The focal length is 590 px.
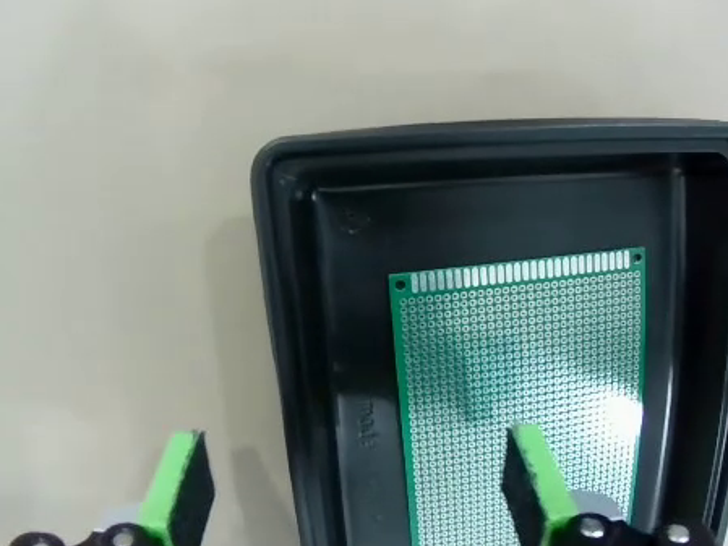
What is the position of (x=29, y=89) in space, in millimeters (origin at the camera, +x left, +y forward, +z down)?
(101, 151, -55)

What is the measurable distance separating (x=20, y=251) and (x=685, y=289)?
20.9cm

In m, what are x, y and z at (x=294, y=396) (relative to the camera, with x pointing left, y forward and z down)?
(0.017, 0.137, 0.029)

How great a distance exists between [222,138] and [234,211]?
0.82 inches

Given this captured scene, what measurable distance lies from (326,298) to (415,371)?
0.113ft

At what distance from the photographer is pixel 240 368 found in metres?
0.17

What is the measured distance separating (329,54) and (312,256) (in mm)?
56

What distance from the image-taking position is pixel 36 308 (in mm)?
164

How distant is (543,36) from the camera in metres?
0.15

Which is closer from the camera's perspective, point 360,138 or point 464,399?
point 360,138

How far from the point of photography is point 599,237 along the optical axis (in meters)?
0.17

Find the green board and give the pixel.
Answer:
(519, 420)

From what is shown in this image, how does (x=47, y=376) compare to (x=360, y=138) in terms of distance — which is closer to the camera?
(x=360, y=138)

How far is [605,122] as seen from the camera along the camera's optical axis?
5.17 inches

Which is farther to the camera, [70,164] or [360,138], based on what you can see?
[70,164]

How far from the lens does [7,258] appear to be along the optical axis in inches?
6.31

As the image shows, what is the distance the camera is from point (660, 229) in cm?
16.6

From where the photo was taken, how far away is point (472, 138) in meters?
0.13
